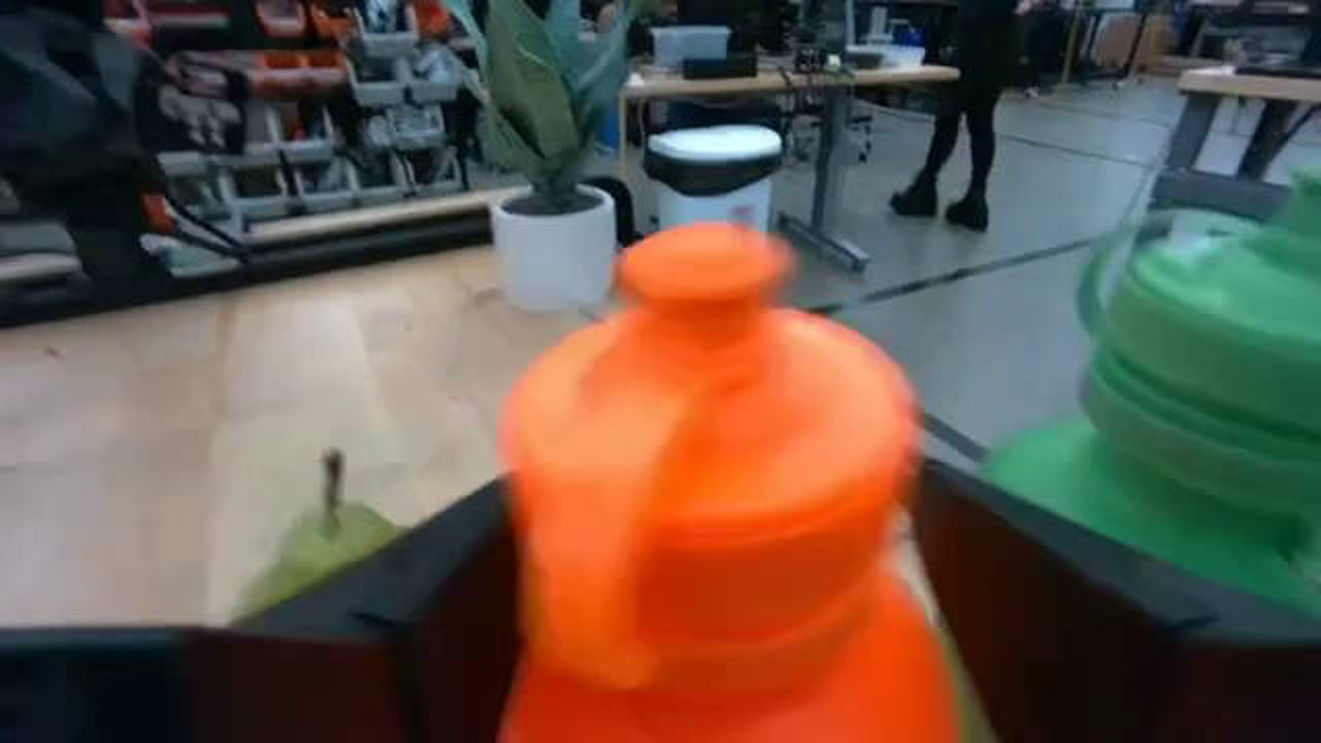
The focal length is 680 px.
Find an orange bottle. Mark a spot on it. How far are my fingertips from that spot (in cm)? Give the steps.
Where the fingertips would meet: pixel (730, 491), depth ≈ 10.9 cm
Orange bottle: pixel (713, 426), depth ≈ 9.1 cm
Ahead = object depth - fingertip depth = 9.1 - 10.9 = -1.8 cm
Right of the fingertips ≈ -0.4 cm
Down from the fingertips ≈ -1.2 cm
Straight-line distance = √(ahead² + right² + down²) = √((-1.8)² + (-0.4)² + (-1.2)²) = 2.2 cm
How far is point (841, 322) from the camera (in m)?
2.180
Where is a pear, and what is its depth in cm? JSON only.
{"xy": [337, 533], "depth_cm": 24.5}
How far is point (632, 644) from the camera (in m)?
0.085
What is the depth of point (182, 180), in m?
1.827
